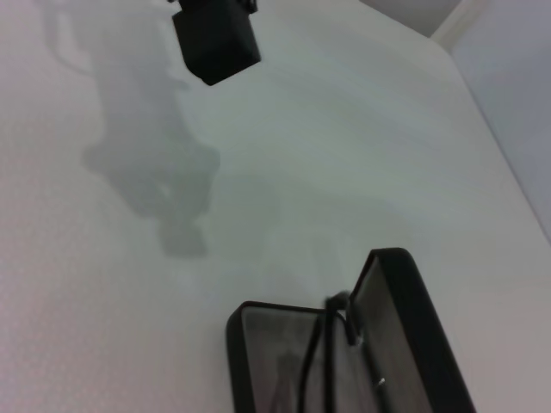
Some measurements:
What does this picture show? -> It shows a pale, smooth surface with a black-edged, grey-lined object at the bottom and a dark blocky piece at the top.
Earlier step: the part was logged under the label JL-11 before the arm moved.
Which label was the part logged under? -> JL-11
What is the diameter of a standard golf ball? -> About 43 mm
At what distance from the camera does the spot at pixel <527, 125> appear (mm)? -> about 542 mm
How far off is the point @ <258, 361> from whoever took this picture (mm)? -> about 238 mm
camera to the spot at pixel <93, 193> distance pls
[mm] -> about 266 mm
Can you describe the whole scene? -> A pale surface with a curved edge fills most of the view, with soft grey shadows falling across its left side. A black-edged object with a grey inside and dark cord-like or rod-like parts enters from the bottom. A dark, block-shaped piece enters from the top.
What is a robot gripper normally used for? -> Grasping and moving objects
